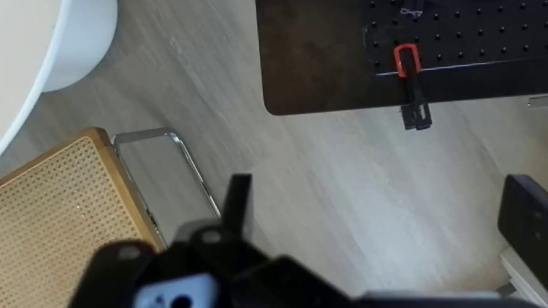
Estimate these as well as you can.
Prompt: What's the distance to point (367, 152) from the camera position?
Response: 134 cm

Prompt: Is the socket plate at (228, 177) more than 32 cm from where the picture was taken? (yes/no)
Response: This image doesn't seem to have a socket plate in it.

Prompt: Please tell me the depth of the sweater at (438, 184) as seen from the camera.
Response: I can't spot any sweater.

